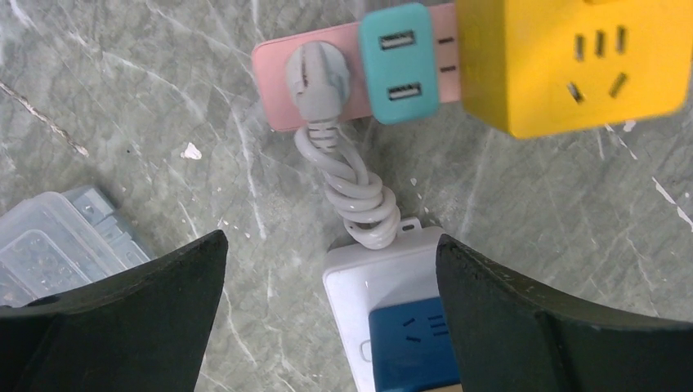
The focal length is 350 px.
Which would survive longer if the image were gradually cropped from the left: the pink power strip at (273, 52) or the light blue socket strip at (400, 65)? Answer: the light blue socket strip
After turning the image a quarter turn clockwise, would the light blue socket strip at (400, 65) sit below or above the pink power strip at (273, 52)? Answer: below
